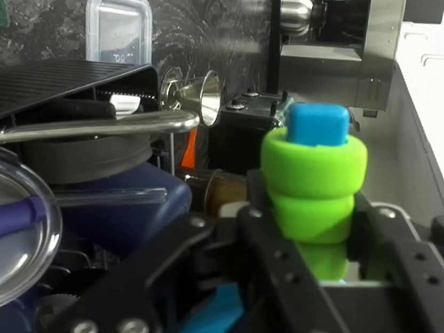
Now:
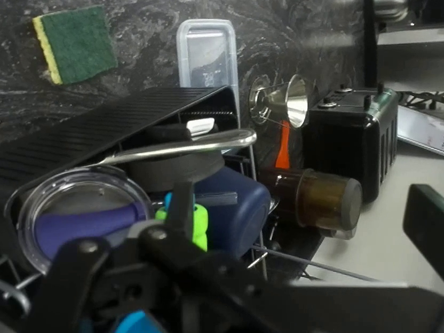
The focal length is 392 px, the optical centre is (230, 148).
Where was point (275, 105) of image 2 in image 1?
[187, 101]
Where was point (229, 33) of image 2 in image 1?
[145, 14]
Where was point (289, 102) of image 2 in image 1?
[203, 98]
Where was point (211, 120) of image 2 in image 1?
[137, 99]
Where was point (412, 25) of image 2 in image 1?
[311, 41]
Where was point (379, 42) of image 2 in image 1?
[282, 53]
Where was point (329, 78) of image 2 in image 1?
[237, 81]
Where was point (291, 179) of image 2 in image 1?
[200, 179]
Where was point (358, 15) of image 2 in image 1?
[266, 24]
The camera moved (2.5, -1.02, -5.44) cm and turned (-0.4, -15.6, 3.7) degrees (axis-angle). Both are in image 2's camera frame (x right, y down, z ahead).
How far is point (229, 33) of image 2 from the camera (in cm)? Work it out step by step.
Same point in image 1: (145, 14)
Lens distortion: small
Corrected for the turn = (145, 14) rotated by (0.4, 15.6, -3.7) degrees = (245, 16)
Parallax in y = 16 − 33 = -17 px
Pixels from centre = 16 − 148 = -132 px
Depth = (focal length × move down − pixels from centre × move ahead) ÷ parallax = (392 × (-1.02) − (-132) × (-5.44)) ÷ (-17) = (-399.84 − 718.08) ÷ (-17) = -1117.92 ÷ (-17) = 65.8 cm
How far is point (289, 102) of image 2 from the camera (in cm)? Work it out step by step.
Same point in image 1: (203, 98)
Lens distortion: small
Corrected for the turn = (203, 98) rotated by (0.4, 15.6, -3.7) degrees = (307, 93)
Parallax in x = 307 − 289 = 18 px
Pixels from centre = 307 − 230 = 77 px
Depth = (focal length × move right − pixels from centre × move ahead) ÷ parallax = (392 × 2.5 − 77 × (-5.44)) ÷ 18 = (980 − (-418.88)) ÷ 18 = 1398.88 ÷ 18 = 77.7 cm
